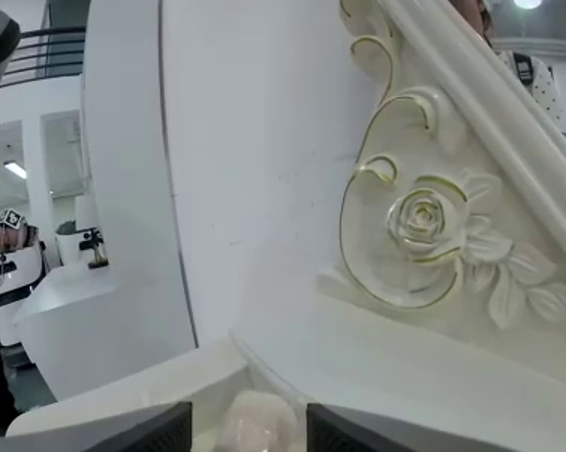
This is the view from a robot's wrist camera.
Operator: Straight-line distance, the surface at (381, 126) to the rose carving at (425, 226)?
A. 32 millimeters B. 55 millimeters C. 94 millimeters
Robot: C. 94 millimeters
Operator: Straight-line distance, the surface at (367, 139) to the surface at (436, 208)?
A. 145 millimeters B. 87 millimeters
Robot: B. 87 millimeters
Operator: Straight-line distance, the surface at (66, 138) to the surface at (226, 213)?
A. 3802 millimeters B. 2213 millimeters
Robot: A. 3802 millimeters
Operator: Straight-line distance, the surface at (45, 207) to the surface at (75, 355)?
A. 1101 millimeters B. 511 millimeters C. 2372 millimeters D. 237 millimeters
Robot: C. 2372 millimeters
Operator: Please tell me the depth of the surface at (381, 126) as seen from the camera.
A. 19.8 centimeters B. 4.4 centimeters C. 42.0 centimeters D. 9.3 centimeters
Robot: A. 19.8 centimeters
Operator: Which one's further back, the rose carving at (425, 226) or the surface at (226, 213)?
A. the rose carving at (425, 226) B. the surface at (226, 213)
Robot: B. the surface at (226, 213)
